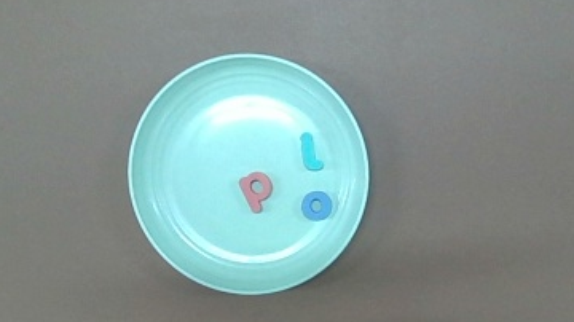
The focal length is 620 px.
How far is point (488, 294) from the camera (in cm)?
54.1
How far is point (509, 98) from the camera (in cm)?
51.6
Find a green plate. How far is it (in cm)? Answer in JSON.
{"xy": [247, 172], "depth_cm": 52.5}
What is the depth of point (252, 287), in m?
0.521
